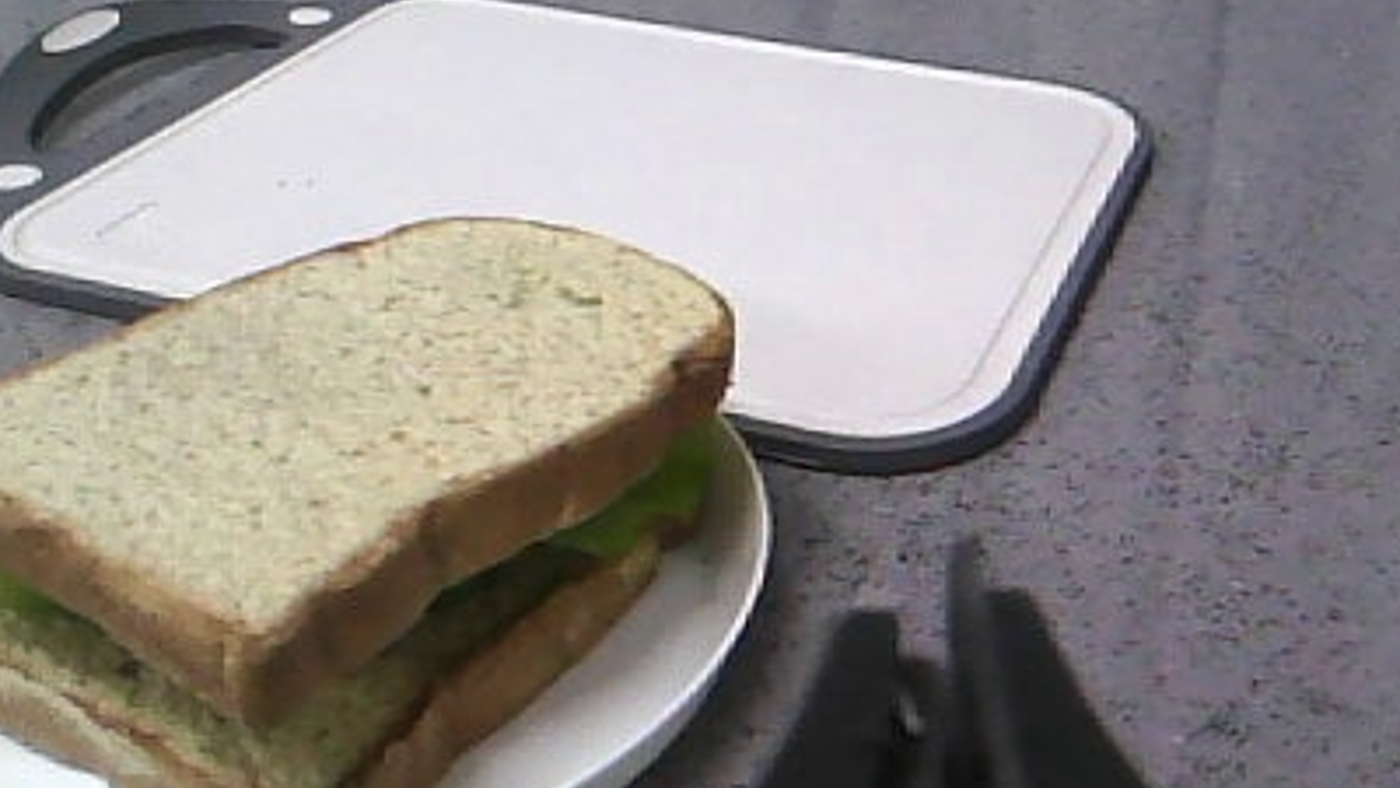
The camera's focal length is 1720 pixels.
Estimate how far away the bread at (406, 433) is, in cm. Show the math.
True size ≈ 13.8 cm
Endpoints: (39, 591), (718, 300)
Size in the image = √((718 - 39)² + (591 - 300)²) = 739 px
Distance from the camera = focal length · true size / size in the image = 1720 · 13.8 / 739 = 32.1 cm
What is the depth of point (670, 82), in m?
0.620
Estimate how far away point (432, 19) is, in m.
0.669
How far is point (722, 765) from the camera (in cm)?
33.7
